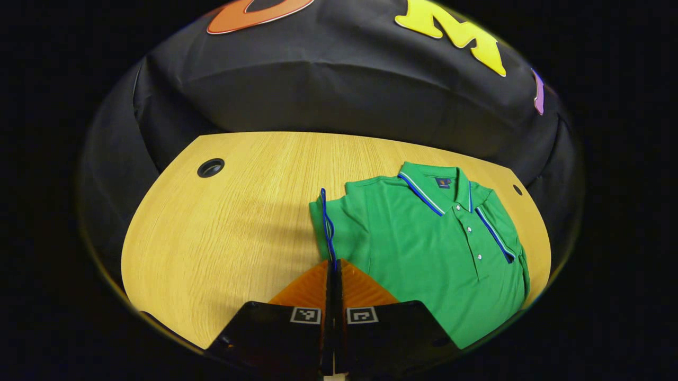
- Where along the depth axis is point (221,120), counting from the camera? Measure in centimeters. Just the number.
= 28.3
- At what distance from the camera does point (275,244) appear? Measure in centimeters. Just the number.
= 15.5
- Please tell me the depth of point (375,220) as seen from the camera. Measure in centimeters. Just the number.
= 18.7
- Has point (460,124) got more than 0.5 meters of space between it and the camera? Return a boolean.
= false
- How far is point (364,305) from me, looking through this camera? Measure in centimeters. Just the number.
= 7.4
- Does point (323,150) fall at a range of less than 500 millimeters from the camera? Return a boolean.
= true
